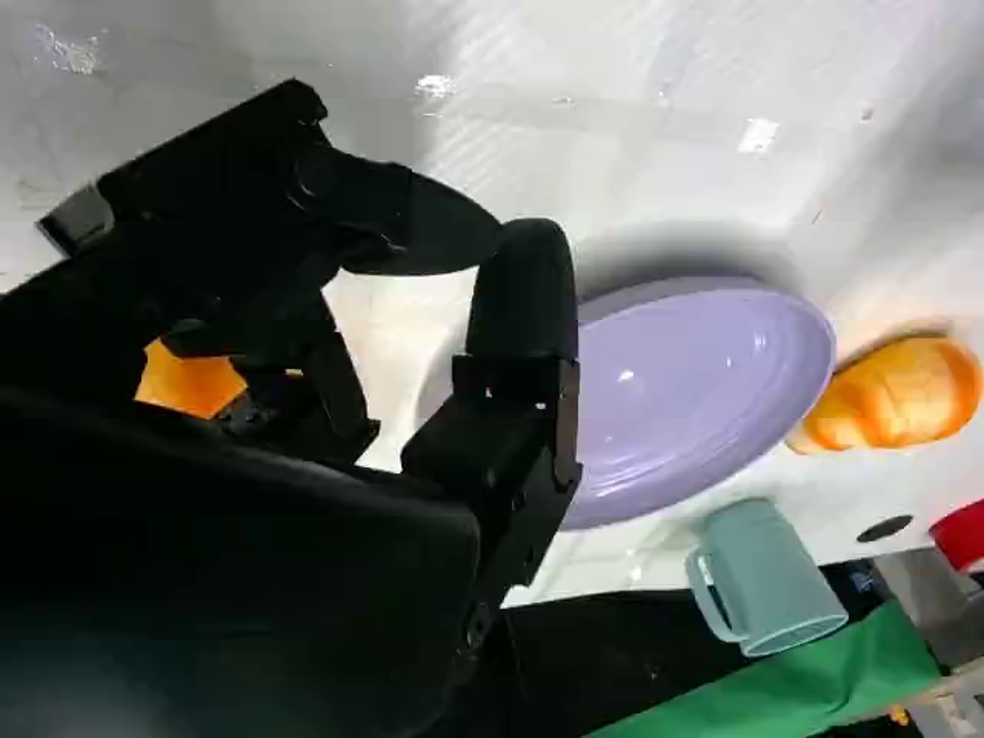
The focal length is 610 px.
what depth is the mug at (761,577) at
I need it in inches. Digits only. 16.2
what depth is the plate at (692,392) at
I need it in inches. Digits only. 12.2
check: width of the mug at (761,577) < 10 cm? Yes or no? Yes.
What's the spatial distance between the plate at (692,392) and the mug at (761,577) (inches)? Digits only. 7.3
